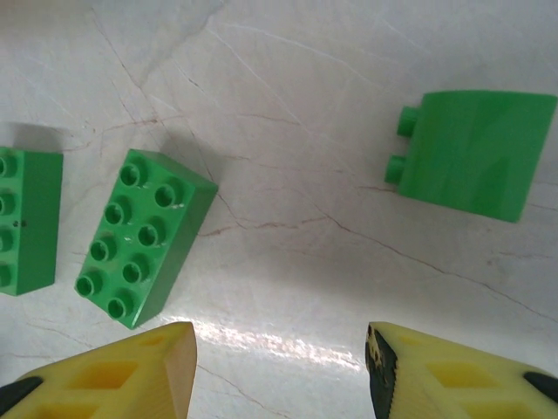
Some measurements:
### If the image were flipped vertically, which would be further left, the green lego located at (477, 140) or the green brick located at (30, 174)?
the green brick

### If the robot turns its camera a little to the left, does the green lego located at (477, 140) move toward the middle of the view?
no

### Moving straight at a fixed speed, which of the green brick located at (30, 174) or the green lego located at (477, 140) would take the camera fewer seconds to touch?
the green lego

